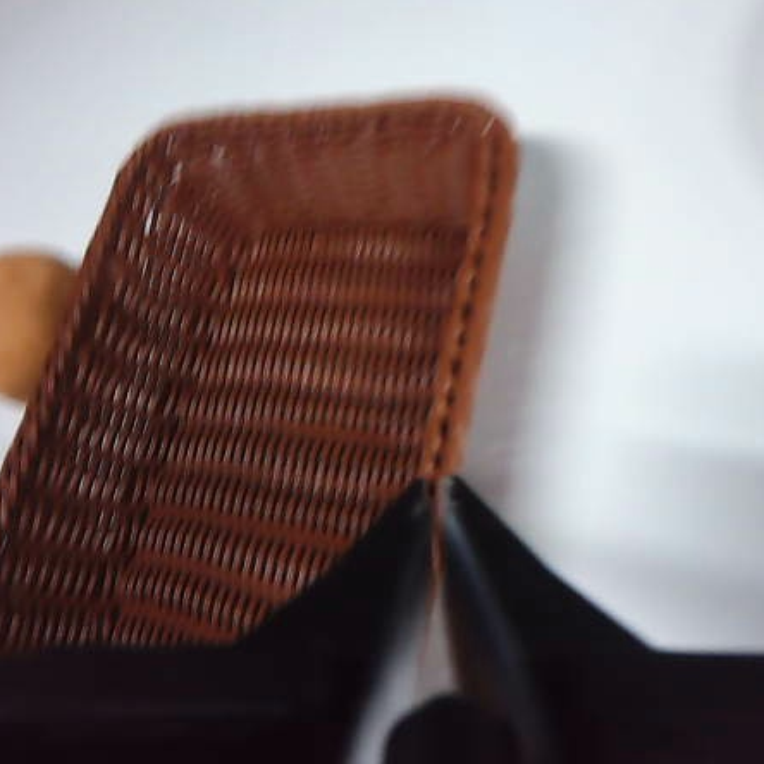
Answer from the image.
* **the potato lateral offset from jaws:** Left 0.187 m.
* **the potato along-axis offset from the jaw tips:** 0.214 m.
